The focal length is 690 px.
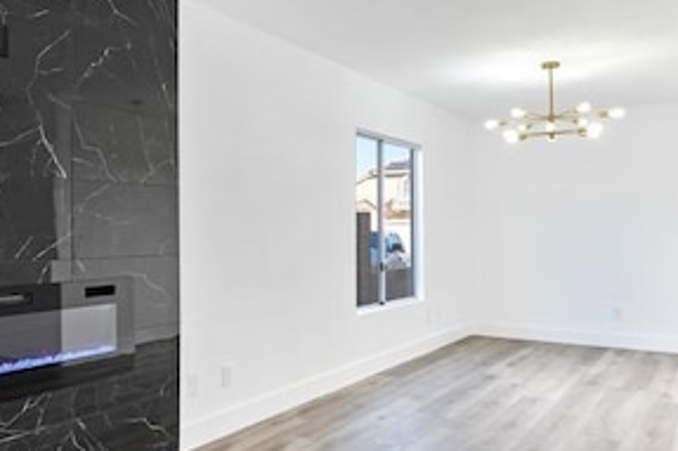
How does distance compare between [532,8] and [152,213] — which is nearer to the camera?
[152,213]

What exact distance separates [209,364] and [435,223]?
14.0ft

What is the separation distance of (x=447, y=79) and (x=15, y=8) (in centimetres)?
434

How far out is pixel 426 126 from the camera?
7.72 metres

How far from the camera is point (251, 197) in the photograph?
183 inches

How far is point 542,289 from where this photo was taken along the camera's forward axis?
8.81 meters

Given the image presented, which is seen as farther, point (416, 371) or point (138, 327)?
point (416, 371)

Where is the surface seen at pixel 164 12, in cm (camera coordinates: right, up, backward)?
(-103, 124, -388)

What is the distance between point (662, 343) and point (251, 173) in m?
5.59

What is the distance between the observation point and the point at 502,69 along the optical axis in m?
6.19

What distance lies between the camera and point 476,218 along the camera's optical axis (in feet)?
30.0

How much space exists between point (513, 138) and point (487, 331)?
128 inches

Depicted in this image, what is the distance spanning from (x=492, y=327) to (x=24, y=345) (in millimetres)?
6961

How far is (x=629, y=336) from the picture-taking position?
330 inches

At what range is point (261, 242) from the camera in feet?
15.5

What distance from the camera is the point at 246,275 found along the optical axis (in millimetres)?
4565

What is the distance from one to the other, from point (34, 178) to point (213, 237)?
57.0 inches

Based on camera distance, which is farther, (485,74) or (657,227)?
(657,227)

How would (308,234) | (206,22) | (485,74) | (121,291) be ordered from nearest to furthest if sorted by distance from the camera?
(121,291), (206,22), (308,234), (485,74)

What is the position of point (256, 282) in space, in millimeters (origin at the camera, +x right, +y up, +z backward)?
(-588, -388, -4659)

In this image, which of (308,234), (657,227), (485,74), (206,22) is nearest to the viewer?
(206,22)

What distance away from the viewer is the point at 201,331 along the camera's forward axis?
413cm

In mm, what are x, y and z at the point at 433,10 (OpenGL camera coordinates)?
(544, 1337, -4482)
